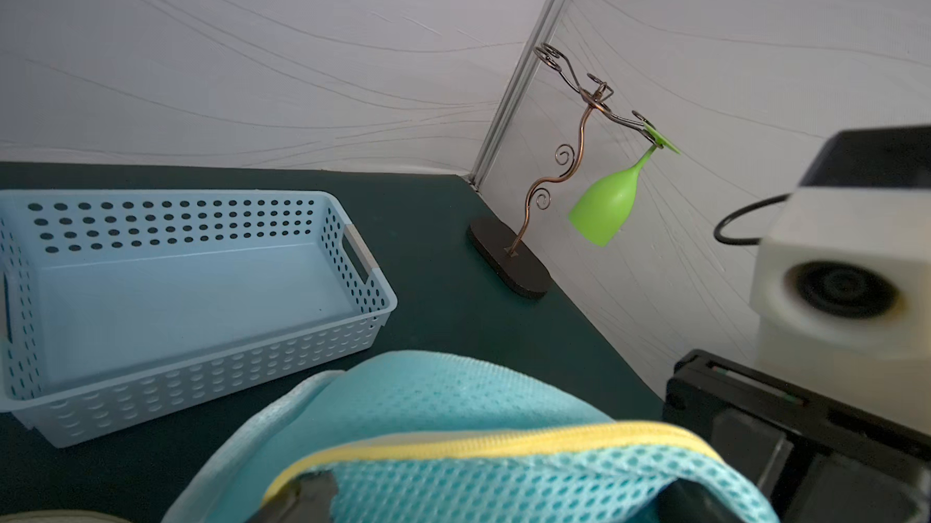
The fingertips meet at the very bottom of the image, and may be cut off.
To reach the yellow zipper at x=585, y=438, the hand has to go right.
